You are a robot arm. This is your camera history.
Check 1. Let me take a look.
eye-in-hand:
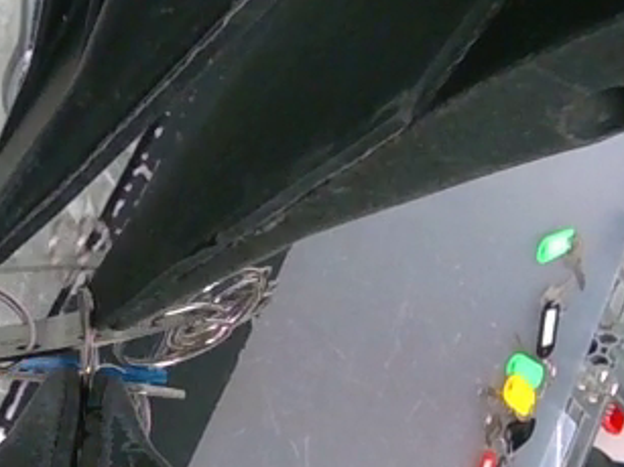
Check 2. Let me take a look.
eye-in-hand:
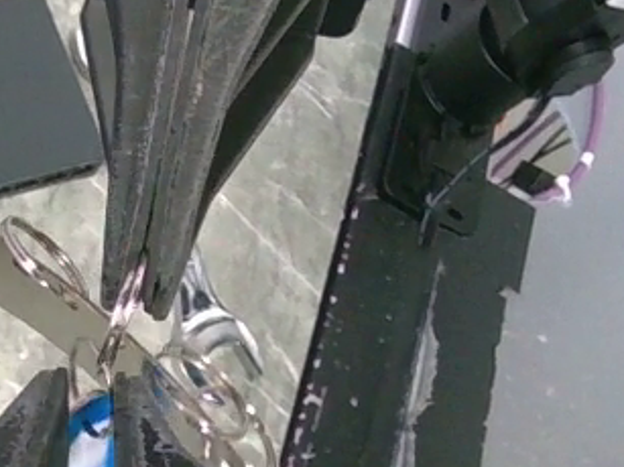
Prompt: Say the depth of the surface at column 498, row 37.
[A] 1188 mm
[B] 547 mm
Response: B

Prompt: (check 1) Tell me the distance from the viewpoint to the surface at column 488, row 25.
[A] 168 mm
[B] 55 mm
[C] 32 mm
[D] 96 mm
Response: D

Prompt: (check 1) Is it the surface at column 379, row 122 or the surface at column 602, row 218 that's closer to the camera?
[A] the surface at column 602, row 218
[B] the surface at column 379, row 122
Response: B

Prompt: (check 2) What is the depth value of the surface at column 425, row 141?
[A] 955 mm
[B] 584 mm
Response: B

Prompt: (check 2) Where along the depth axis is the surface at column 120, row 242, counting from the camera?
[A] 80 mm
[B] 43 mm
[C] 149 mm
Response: C

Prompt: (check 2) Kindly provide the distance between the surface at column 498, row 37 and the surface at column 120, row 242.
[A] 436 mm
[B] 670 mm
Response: A

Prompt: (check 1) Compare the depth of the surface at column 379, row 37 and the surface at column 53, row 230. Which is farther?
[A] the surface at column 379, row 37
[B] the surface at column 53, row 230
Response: B

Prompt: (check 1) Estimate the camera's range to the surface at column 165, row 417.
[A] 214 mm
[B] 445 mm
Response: B

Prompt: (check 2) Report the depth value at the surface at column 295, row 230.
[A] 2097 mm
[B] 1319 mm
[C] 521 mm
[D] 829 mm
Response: C

